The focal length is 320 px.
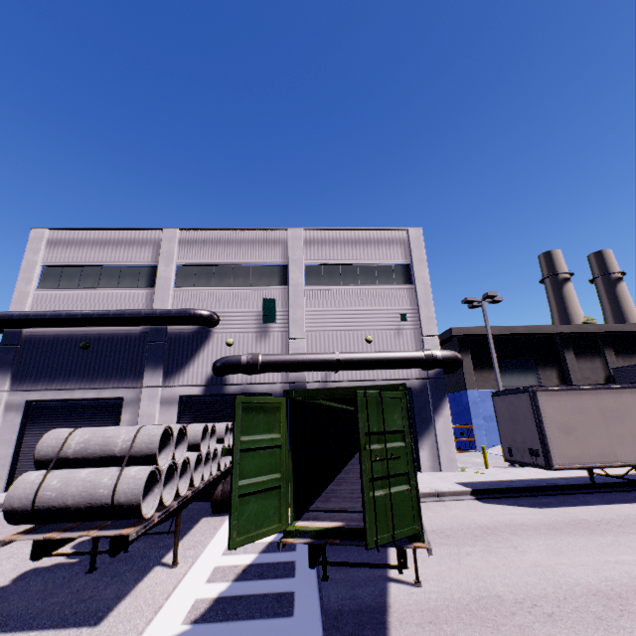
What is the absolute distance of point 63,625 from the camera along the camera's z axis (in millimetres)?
5367

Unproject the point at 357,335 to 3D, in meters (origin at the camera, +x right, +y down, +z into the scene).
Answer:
(2.36, 1.05, 19.12)

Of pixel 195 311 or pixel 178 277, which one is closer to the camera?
pixel 195 311

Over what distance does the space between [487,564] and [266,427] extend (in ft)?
20.3

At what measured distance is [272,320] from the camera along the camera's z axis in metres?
18.9

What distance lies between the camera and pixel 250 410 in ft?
15.6

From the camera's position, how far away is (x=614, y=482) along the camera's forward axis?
13.1 m

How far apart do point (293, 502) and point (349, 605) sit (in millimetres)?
2351

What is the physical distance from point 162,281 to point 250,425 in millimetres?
17287

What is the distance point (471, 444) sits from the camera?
90.6 ft

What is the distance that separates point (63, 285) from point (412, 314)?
21391 mm

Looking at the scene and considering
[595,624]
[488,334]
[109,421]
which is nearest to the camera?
[595,624]

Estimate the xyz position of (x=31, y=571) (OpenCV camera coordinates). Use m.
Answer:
(-6.71, 5.94, 7.44)

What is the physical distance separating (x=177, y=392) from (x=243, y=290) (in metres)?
6.92

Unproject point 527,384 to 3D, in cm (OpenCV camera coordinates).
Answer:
(1936, 612, 2944)

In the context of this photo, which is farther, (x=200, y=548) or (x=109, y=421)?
(x=109, y=421)

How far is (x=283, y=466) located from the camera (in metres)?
4.93

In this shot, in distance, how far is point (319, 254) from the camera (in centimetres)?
2064

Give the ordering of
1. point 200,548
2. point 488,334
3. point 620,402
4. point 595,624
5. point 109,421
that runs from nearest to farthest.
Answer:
point 595,624 → point 200,548 → point 620,402 → point 109,421 → point 488,334

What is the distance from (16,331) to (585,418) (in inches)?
1087

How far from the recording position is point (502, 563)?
22.9ft

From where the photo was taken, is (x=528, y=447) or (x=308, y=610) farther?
(x=528, y=447)

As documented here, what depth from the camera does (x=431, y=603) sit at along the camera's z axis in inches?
221
